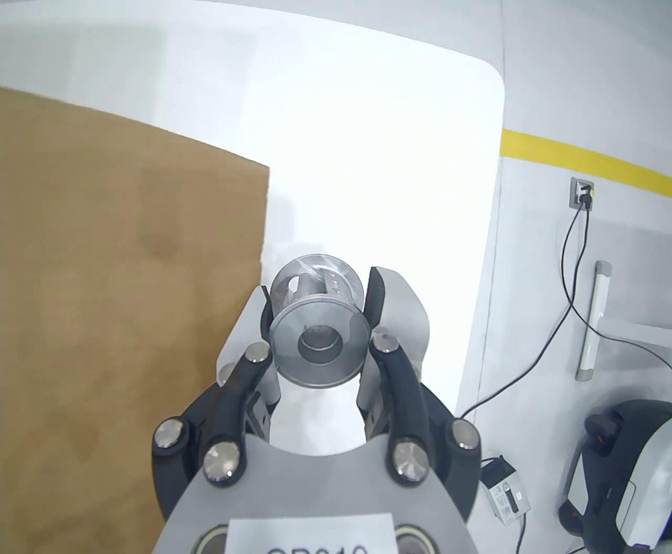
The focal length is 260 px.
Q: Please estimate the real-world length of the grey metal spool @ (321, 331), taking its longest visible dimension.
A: 6.2 cm
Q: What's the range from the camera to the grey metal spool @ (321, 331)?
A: 10.4 cm
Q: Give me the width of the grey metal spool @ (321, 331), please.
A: 3.7 cm
